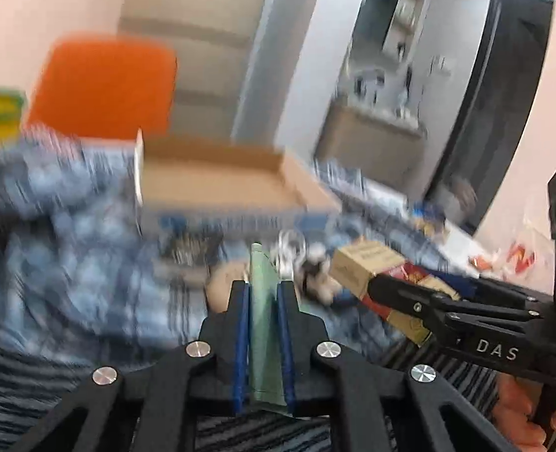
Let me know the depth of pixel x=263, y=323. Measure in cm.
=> 10.3 centimeters.
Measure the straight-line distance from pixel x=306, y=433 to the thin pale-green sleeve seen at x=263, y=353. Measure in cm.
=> Looks like 7.7 centimeters.
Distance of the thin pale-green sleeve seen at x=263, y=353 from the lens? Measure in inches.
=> Close to 3.7 inches.
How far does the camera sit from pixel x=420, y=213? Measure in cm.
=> The camera is 58.3 centimeters from pixel x=420, y=213.
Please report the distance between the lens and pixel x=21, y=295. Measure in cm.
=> 16.0 centimeters or so.
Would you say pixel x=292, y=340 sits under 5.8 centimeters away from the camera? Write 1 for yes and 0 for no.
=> 0
